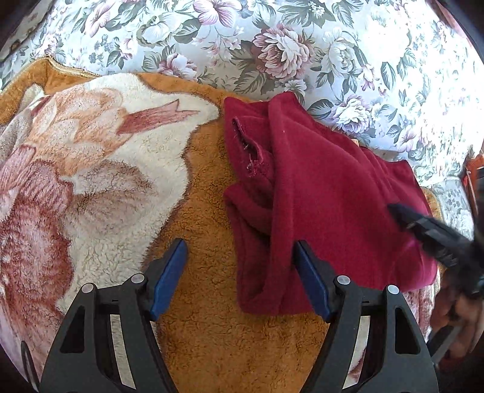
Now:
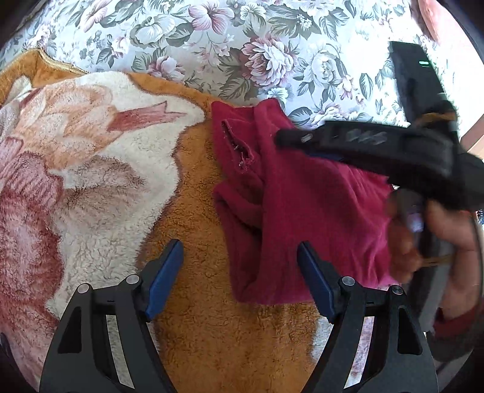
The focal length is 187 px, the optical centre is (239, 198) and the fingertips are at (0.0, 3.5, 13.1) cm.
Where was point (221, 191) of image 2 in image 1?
[231, 194]
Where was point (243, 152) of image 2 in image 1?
[252, 153]
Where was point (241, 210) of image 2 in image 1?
[251, 214]
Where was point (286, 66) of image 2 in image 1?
[302, 57]
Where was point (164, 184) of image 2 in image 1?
[172, 187]
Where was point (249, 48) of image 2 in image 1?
[261, 39]
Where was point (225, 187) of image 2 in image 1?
[236, 190]
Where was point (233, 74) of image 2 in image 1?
[247, 67]
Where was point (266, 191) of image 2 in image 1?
[276, 193]
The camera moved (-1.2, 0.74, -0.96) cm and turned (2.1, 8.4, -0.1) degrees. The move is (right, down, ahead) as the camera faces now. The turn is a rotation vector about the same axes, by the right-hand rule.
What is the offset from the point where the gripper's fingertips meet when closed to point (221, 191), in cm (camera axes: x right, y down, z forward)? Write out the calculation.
Match in image 1: (231, 194)
Lens distortion: small
Corrected for the turn = (231, 194) rotated by (-2.1, -8.4, 0.1) degrees = (203, 201)
Shift in x = 203 - 221 = -18 px
Pixels from centre = 203 - 239 = -36 px
Depth = (focal length * move right - pixels from centre * move ahead) / shift = (187 * (-1.2) - (-36) * (-0.96)) / (-18) = (-224.4 - 34.56) / (-18) = -258.96 / (-18) = 14.4 cm
Right of the camera = (x - centre x) * depth / focal length = (221 - 239) * 14.4 / 187 = -1.4 cm
Down from the camera = (y - centre y) * depth / focal length = (191 - 198) * 14.4 / 187 = -0.5 cm
From the fingertips = (right, down, depth) - fingertips = (-1.4, -0.5, 14.4) - (0.0, 3.5, 13.1) = (-1.4, -4.0, 1.3) cm
Between the fingers? no
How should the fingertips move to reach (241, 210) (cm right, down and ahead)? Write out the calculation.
Match in image 1: (251, 214)
Lens distortion: small
Corrected for the turn = (251, 214) rotated by (-2.1, -8.4, 0.1) degrees = (223, 221)
Shift in x = 223 - 241 = -18 px
Pixels from centre = 223 - 239 = -16 px
Depth = (focal length * move right - pixels from centre * move ahead) / shift = (187 * (-1.2) - (-16) * (-0.96)) / (-18) = (-224.4 - 15.36) / (-18) = -239.76 / (-18) = 13.3 cm
Right of the camera = (x - centre x) * depth / focal length = (241 - 239) * 13.3 / 187 = 0.1 cm
Down from the camera = (y - centre y) * depth / focal length = (210 - 198) * 13.3 / 187 = 0.9 cm
From the fingertips = (right, down, depth) - fingertips = (0.1, 0.9, 13.3) - (0.0, 3.5, 13.1) = (0.1, -2.6, 0.2) cm
Between the fingers? no
